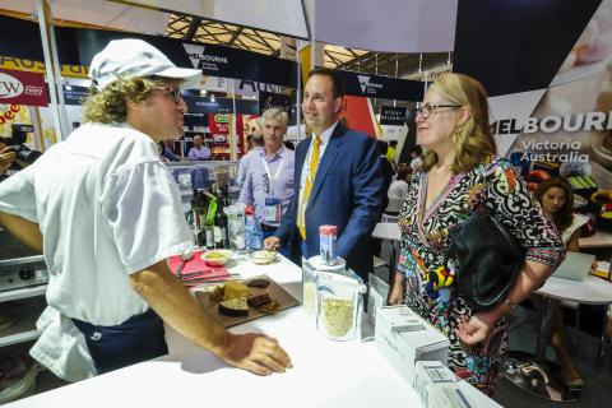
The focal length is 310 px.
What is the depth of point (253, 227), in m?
1.990
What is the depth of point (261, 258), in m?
1.779
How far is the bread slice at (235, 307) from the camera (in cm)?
119.5
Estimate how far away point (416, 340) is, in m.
0.893
